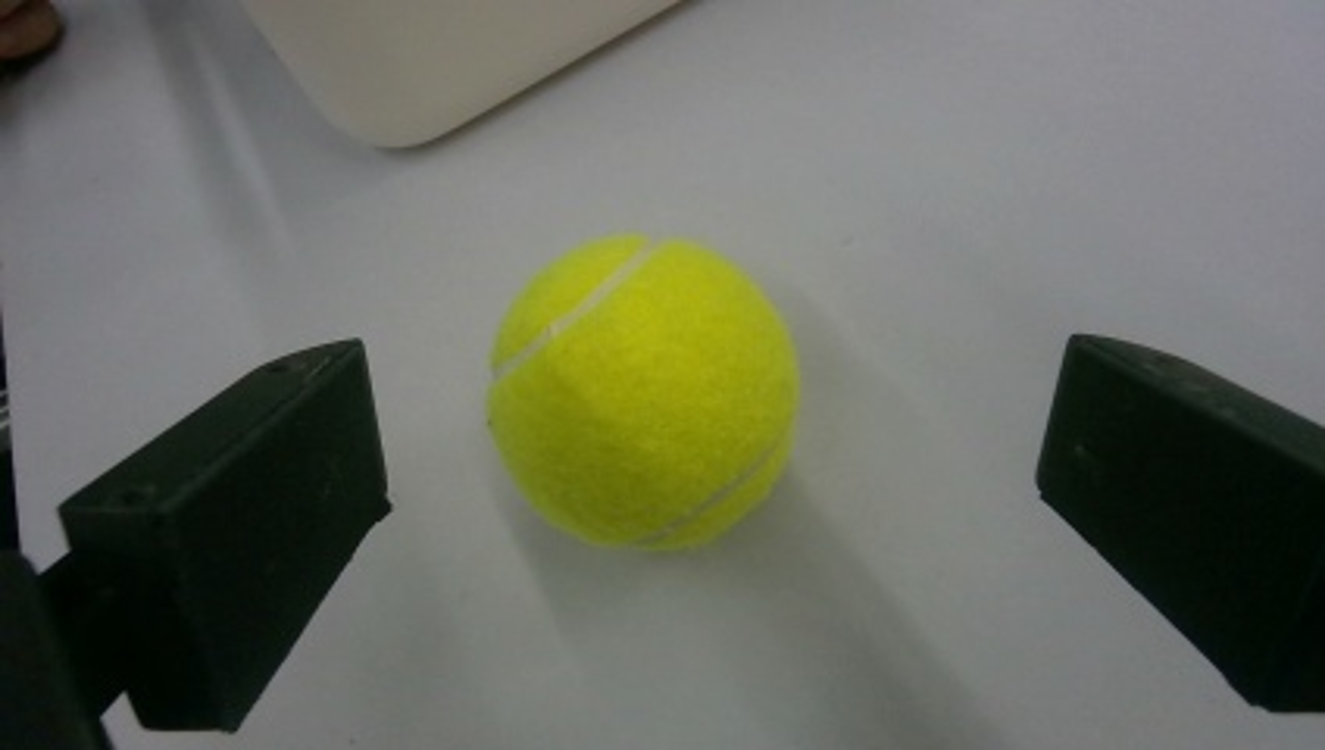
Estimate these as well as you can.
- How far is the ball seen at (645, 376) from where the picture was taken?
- 119 mm
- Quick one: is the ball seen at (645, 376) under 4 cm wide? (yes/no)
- no
